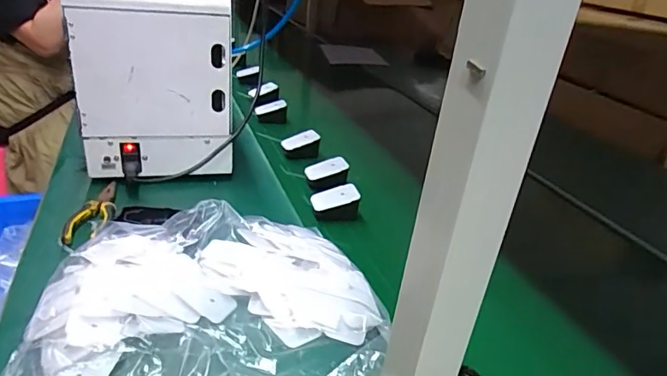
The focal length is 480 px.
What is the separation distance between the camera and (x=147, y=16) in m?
0.63

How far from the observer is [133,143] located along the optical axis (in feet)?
2.30

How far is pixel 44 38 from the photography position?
117.3 cm

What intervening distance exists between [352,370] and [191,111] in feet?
1.49

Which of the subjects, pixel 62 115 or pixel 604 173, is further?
pixel 62 115

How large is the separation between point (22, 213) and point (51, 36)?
52.5cm

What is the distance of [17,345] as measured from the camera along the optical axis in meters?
0.42

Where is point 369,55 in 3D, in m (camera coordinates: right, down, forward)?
(0.128, -0.478, 1.761)

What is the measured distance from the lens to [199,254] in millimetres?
540

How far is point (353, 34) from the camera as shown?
2090 mm

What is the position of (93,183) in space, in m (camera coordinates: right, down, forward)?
(-0.366, -0.006, 0.719)

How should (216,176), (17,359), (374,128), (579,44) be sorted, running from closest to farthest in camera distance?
(17,359)
(216,176)
(579,44)
(374,128)

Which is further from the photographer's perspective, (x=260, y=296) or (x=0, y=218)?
(x=0, y=218)

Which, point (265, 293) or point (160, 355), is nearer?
point (160, 355)

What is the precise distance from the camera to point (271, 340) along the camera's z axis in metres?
0.46

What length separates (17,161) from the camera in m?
1.38

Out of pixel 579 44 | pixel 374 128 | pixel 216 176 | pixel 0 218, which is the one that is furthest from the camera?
pixel 374 128

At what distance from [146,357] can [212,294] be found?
0.304ft

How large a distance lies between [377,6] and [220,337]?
178.2 centimetres

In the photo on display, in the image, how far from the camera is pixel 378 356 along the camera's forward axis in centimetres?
42.0

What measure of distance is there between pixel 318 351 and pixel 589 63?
4.711 feet

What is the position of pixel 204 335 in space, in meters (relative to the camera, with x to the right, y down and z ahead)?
(-0.121, 0.138, 0.446)

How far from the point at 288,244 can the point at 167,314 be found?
15.7cm
